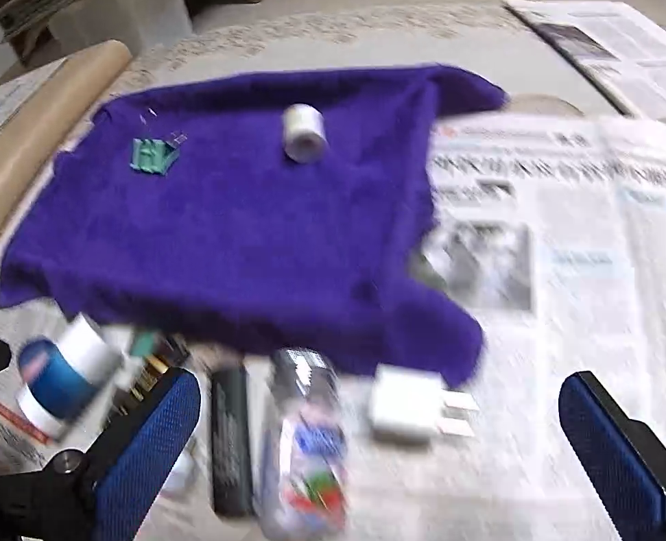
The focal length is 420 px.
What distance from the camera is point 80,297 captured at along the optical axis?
24.5 centimetres

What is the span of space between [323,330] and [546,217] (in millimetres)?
152

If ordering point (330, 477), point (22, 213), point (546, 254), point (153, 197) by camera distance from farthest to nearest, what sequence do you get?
point (22, 213)
point (153, 197)
point (546, 254)
point (330, 477)

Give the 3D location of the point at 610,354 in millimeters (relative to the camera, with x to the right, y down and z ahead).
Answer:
(138, 44, 178)

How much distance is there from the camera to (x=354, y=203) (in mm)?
262

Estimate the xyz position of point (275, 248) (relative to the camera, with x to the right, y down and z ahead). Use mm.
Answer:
(-35, -13, 257)

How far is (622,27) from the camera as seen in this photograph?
0.349 m

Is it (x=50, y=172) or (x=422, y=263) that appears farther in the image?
(x=50, y=172)

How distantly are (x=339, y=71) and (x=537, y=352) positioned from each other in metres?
0.247

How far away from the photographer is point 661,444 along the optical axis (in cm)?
6.3

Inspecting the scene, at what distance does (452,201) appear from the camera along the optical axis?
0.255 meters

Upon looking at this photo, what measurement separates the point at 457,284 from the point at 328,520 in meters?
0.138

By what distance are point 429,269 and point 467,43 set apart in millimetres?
277

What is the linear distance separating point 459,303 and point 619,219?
4.72 inches

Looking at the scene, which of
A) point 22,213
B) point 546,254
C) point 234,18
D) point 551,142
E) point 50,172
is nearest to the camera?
point 546,254

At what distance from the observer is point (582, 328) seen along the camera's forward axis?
19.0 centimetres

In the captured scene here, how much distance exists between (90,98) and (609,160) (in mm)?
609

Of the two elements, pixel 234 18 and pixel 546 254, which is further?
pixel 234 18

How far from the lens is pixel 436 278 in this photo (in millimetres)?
227

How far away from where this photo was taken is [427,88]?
267 mm

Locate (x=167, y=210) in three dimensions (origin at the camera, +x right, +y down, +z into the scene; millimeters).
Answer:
(-127, -44, 302)

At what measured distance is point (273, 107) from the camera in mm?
339

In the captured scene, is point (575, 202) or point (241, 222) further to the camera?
point (241, 222)
